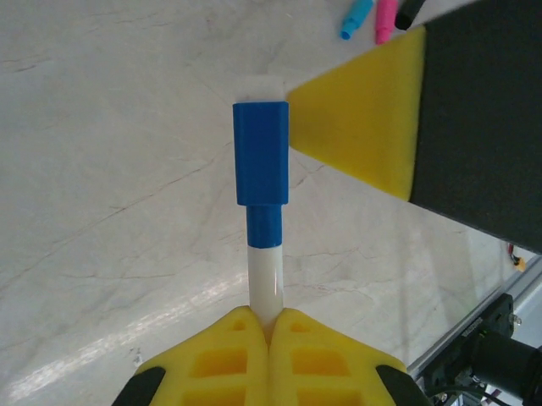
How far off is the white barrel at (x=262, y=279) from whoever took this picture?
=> 8.2 cm
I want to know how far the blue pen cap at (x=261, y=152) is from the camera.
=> 7.5 cm
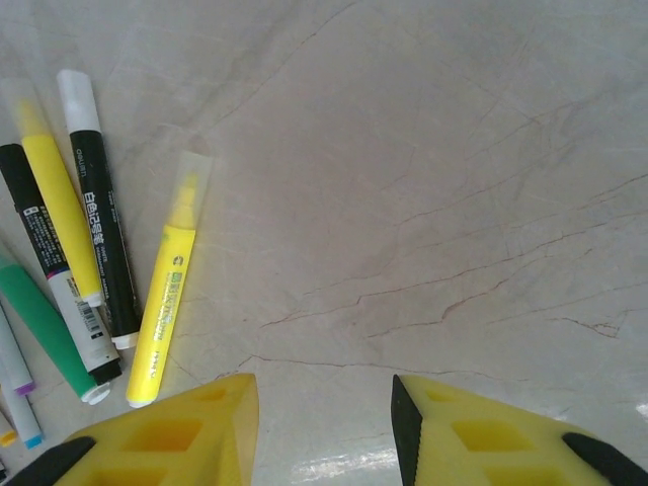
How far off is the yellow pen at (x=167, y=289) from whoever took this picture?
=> 19.0 cm
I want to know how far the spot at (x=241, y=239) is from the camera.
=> 18.7 cm
